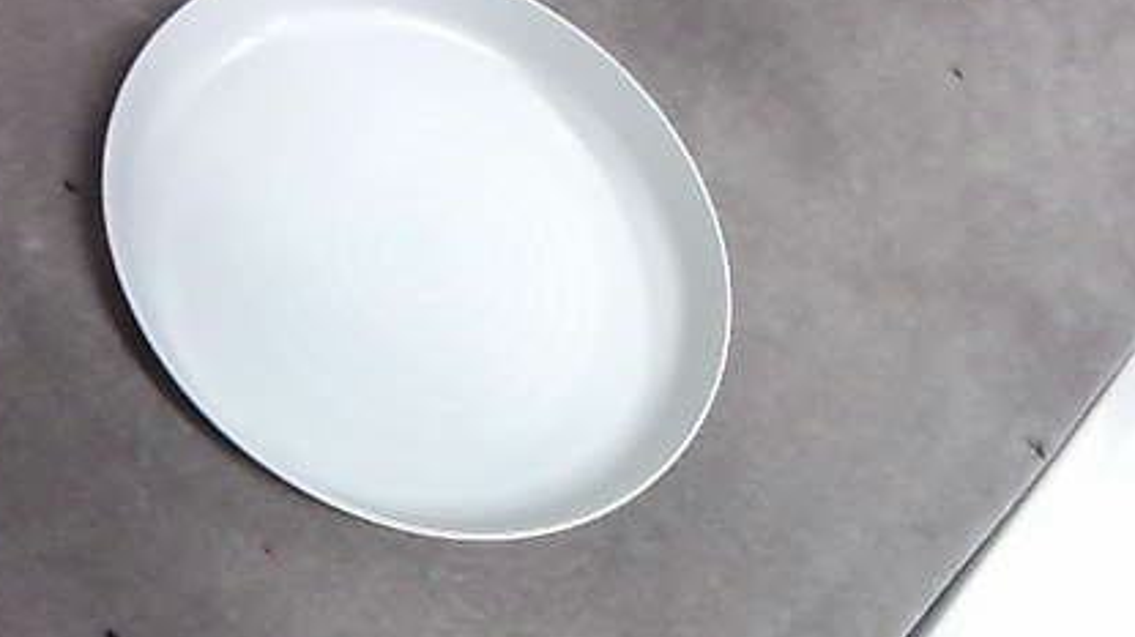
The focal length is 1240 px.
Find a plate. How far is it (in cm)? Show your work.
Pixel: (414, 236)
Edge pixels: (137, 59), (695, 430)
Apparent size = sqrt((695 - 137)^2 + (430 - 59)^2) = 670 px
Physical size: about 18.6 cm
Distance = focal length * physical size / apparent size = 1240 * 18.6 / 670 = 34.4 cm
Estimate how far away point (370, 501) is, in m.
0.329
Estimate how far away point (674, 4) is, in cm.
45.0
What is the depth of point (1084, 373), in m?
0.473
